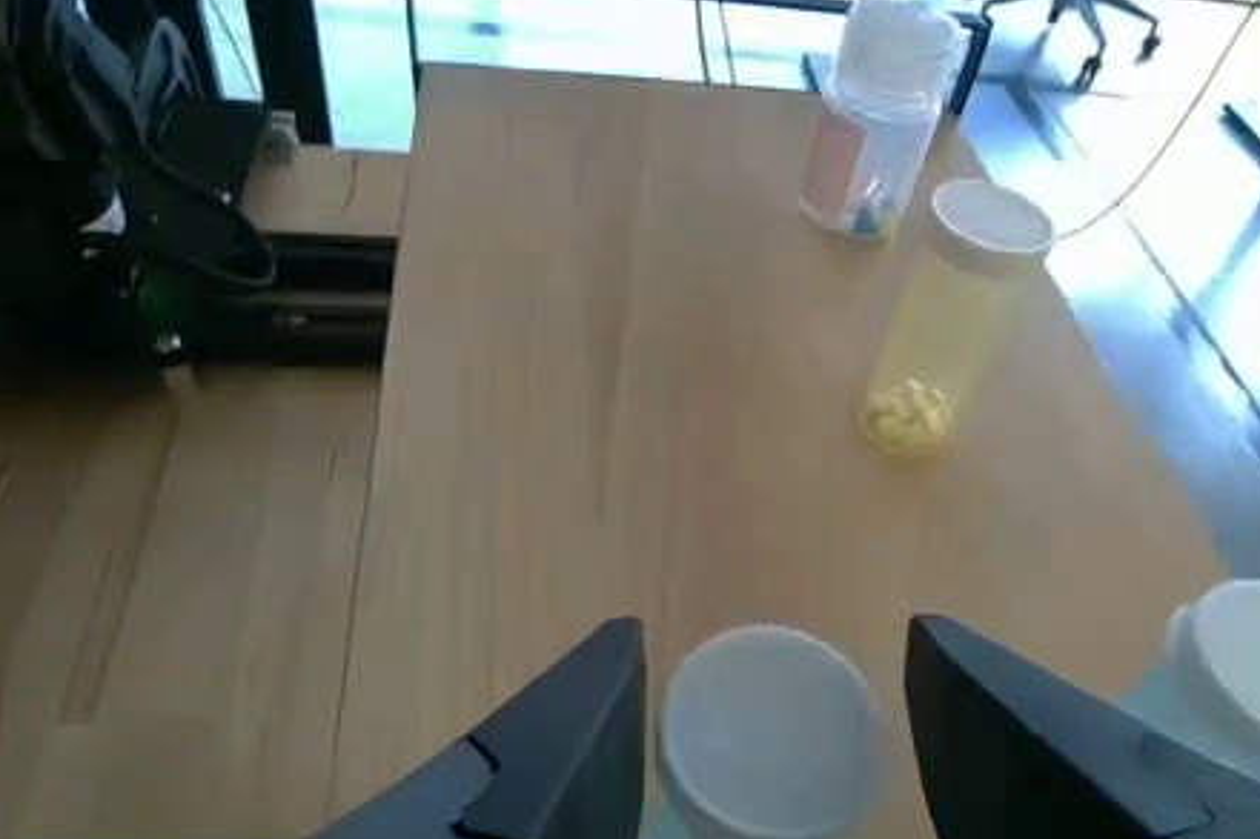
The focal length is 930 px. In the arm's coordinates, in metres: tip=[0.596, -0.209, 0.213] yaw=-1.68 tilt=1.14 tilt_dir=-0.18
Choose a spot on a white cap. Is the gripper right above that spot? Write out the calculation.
White cap: pixel (903, 35)
Where the gripper would land: (793, 649)
Error right in the image ≈ 0.039 m
Error up in the image ≈ 0.185 m
Image right, in the arm's axes = (cos(yaw), sin(yaw)) = (cos(-1.68), sin(-1.68)) = (-0.109, -0.994)
Image up, in the arm's axes = (-sin(yaw), cos(yaw)) = (0.994, -0.109)
Move = error right · image right + error up · image up = 0.039 · (-0.109, -0.994) + 0.185 · (0.994, -0.109) = (0.180, -0.059) m
Target = tip + move = (0.596, -0.209) + (0.180, -0.059) = (0.776, -0.268) m
Distance to move = √(0.180² + (-0.059)²) = 0.189 m
Lined up (within 0.02 m)? 0.189 ≥ 0.02, so no
